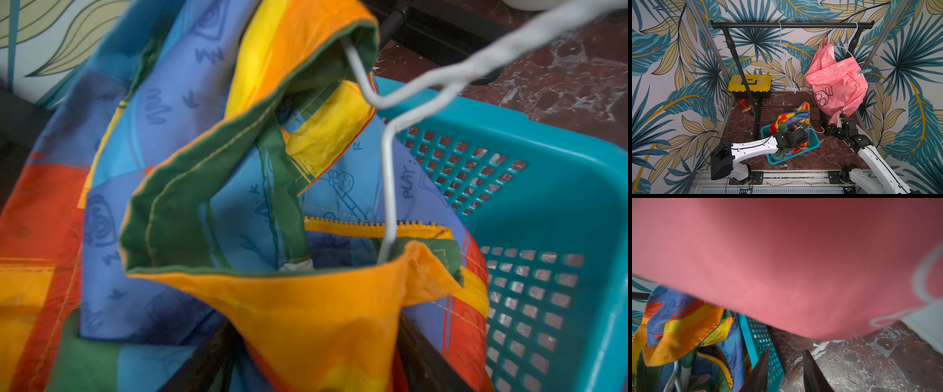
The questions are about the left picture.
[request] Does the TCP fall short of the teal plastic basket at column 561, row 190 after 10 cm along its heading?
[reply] nope
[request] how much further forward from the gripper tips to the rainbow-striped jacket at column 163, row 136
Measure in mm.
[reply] about 20 mm
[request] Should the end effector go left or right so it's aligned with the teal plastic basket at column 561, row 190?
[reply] right
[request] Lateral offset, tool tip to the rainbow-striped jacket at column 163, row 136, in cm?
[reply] 5.6 cm left
